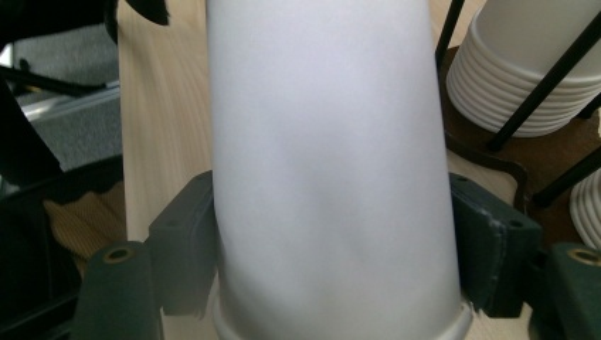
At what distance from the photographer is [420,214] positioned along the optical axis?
6.1 centimetres

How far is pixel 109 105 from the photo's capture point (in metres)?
1.189

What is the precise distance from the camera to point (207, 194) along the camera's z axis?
7.6 cm

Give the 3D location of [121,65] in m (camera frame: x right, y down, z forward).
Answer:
(-0.151, -0.088, 0.258)

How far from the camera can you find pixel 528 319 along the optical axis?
5.34 inches

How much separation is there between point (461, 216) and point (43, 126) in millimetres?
1485

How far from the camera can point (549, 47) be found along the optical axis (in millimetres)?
138

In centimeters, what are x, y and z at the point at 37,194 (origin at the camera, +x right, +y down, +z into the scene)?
(-32.3, 3.1, 37.6)

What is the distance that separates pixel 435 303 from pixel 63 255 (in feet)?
0.961

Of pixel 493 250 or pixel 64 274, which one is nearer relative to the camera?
pixel 493 250

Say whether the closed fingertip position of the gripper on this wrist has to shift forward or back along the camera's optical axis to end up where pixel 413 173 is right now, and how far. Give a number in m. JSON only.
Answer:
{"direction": "back", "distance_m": 0.052}

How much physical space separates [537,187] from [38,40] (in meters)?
2.008

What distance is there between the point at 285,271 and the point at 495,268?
44 mm

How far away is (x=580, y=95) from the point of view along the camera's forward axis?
0.500 feet

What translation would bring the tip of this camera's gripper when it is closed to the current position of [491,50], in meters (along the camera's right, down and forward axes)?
(0.090, -0.068, 0.046)

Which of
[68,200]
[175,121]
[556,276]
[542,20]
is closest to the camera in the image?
[556,276]

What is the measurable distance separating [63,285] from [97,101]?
3.958 feet

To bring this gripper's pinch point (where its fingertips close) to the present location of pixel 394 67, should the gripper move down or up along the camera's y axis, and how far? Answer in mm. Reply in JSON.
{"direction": "up", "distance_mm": 26}

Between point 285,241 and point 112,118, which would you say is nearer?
point 285,241

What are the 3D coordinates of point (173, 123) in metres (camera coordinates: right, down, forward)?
(-0.091, -0.033, 0.221)

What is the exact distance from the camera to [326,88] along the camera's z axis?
0.056 meters

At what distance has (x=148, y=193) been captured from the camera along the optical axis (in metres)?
0.192

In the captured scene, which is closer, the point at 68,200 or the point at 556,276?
the point at 556,276

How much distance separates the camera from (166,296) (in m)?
0.066

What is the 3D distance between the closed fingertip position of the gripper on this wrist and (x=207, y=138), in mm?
126

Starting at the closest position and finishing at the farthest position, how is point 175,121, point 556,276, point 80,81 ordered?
1. point 556,276
2. point 175,121
3. point 80,81
